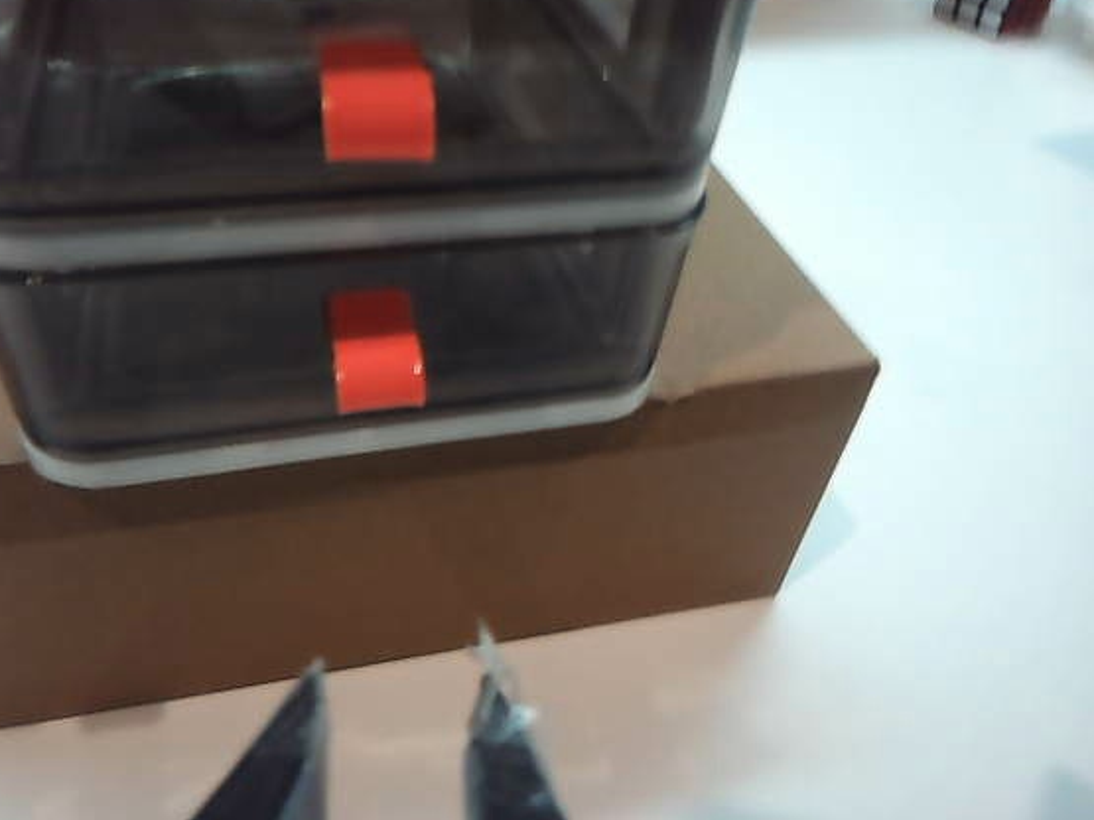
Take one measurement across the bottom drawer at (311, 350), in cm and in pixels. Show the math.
Real size ≈ 13.0 cm
Endpoints: (2, 367), (662, 332)
Apparent size = √((662 - 2)² + (367 - 332)²) = 661 px
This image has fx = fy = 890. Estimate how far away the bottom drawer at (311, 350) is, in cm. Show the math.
Distance = focal length × real size / apparent size = 890 × 13.0 / 661 = 17.5 cm
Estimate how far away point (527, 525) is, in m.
0.228
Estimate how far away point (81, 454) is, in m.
0.173
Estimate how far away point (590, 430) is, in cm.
21.1
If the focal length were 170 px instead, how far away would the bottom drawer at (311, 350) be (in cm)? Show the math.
Distance = focal length × real size / apparent size = 170 × 13.0 / 661 = 3.3 cm
